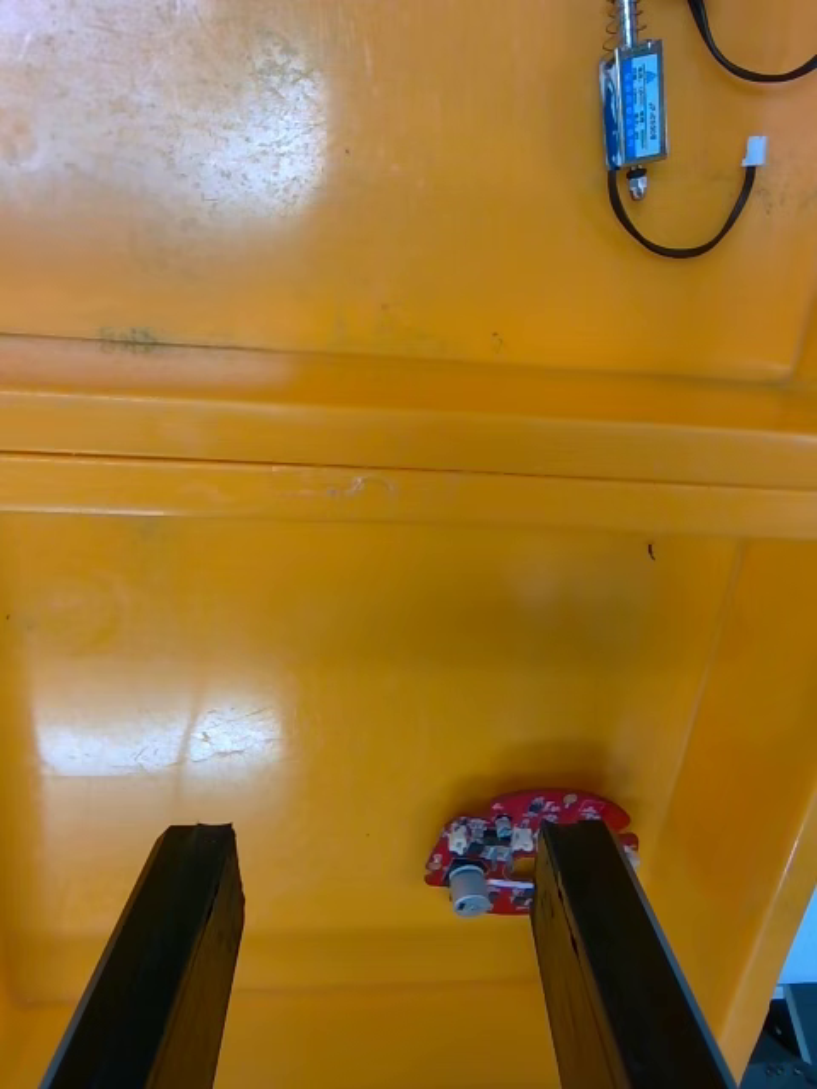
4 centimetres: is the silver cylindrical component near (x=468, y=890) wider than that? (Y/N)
N
